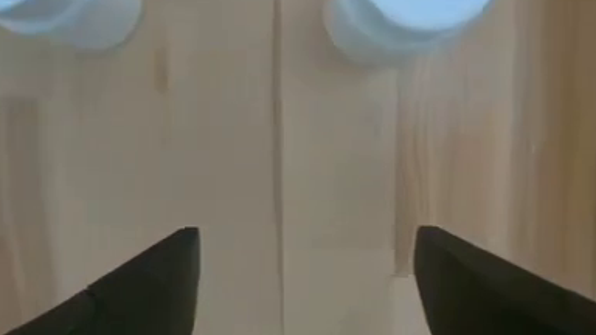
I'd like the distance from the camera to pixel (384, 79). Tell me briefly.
0.195 meters or so.
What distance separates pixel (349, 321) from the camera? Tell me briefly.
It's roughly 0.208 meters from the lens.
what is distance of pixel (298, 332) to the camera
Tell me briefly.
0.208 meters, roughly.
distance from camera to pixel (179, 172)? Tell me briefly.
Depth: 0.198 meters.
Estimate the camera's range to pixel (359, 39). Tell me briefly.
Depth: 0.154 meters.
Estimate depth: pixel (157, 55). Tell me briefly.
Maybe 0.191 meters.
